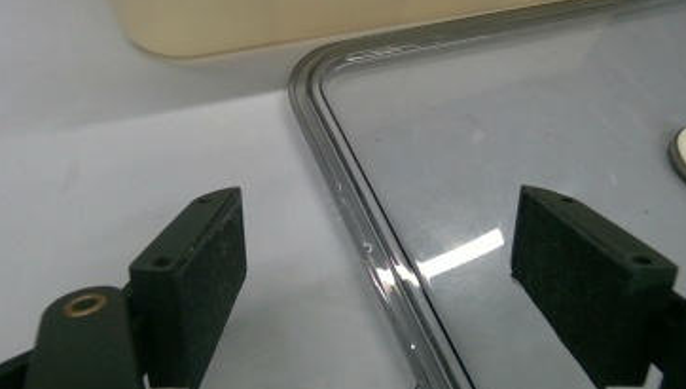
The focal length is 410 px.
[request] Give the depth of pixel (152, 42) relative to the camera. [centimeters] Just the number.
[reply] 15.1
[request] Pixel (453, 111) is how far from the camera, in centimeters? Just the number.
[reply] 16.5
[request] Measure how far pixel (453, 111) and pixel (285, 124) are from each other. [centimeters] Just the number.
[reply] 6.8
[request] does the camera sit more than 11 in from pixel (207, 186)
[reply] No.
